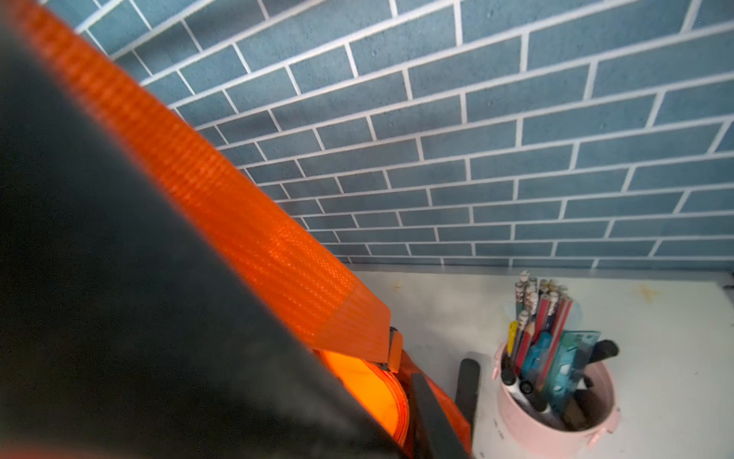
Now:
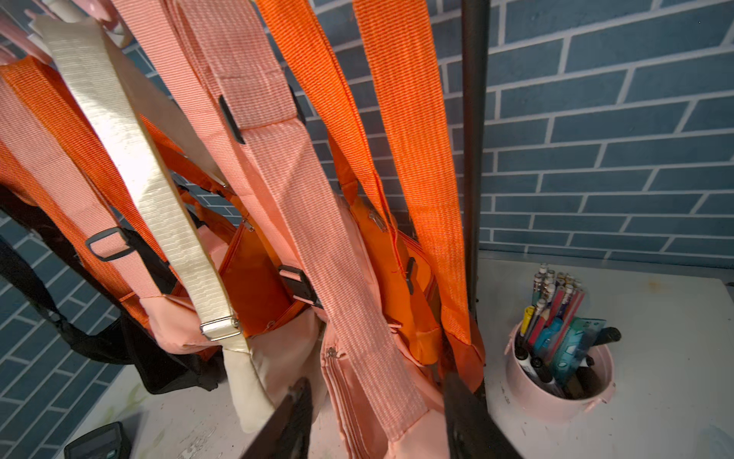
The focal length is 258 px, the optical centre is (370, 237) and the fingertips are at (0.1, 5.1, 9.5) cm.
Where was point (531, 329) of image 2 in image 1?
[517, 348]
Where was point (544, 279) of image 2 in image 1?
[526, 288]
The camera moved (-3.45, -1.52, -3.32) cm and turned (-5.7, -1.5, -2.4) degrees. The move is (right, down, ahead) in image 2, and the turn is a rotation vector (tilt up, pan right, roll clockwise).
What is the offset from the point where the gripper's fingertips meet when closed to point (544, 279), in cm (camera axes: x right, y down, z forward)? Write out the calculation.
Same point in image 1: (526, 288)
Lens distortion: small
With the camera's turn undone = (526, 288) rotated by (5.7, 1.5, 2.4) degrees = (531, 269)
Shift in x = 531 − 544 = -13 px
Pixels from centre = 531 − 370 = 161 px
Depth = (focal length × move right − pixels from centre × move ahead) / shift = (258 × (-3.45) − 161 × (-3.32)) / (-13) = (-890.1 − (-534.52)) / (-13) = -355.58 / (-13) = 27.4 cm
Right of the camera ≈ 18.5 cm
Down from the camera ≈ 4.1 cm
Offset = (right, down, depth) − fingertips = (18.5, 4.1, 27.4) − (0.1, 5.1, 9.5) = (18.4, -1.0, 17.9) cm
Would the fingertips close on that exact spot? no
